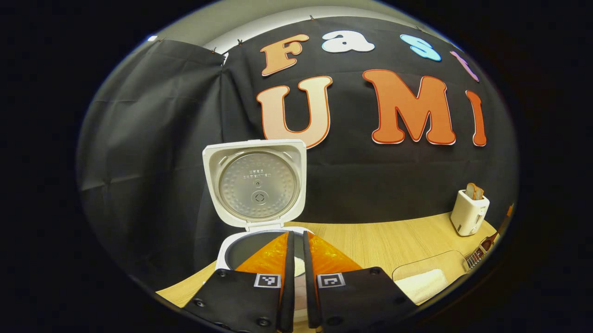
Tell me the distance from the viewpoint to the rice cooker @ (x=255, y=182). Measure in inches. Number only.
13.0

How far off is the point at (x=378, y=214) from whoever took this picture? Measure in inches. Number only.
20.3

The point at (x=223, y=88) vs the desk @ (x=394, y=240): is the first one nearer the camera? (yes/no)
No.

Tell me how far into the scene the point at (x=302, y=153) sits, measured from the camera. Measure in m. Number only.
0.328

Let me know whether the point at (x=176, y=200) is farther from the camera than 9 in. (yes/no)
Yes.

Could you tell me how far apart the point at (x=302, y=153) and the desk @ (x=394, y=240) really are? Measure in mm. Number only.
484

